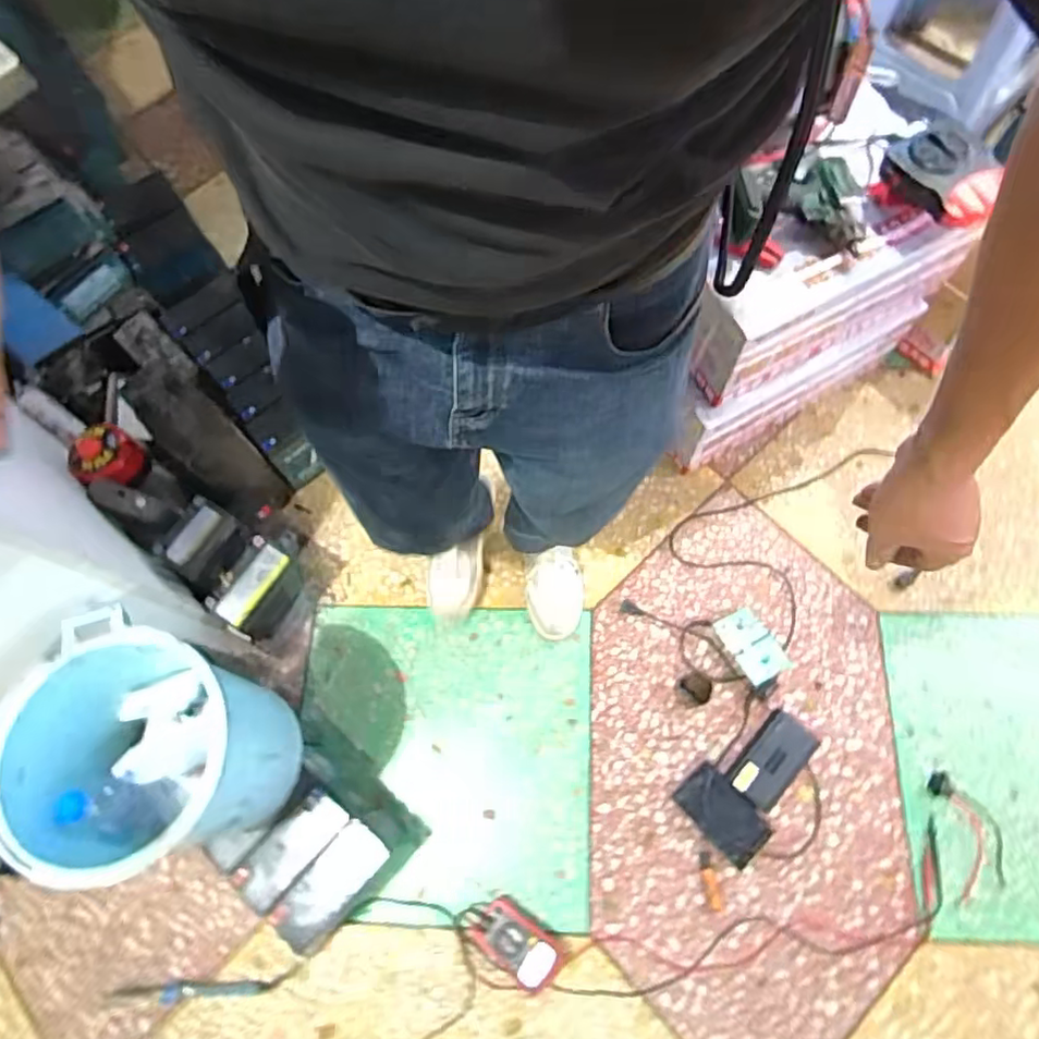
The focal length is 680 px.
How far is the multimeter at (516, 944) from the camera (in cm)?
104.8
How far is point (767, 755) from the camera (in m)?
1.104
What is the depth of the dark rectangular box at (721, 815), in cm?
111.0
